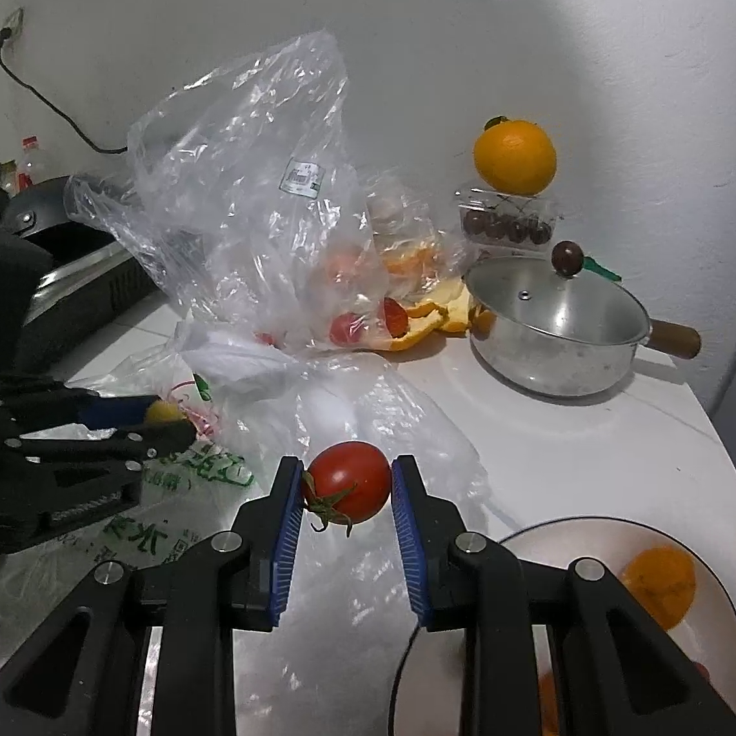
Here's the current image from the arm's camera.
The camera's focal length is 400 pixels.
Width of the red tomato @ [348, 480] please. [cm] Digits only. 2.8
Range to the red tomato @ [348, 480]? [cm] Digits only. 10.9
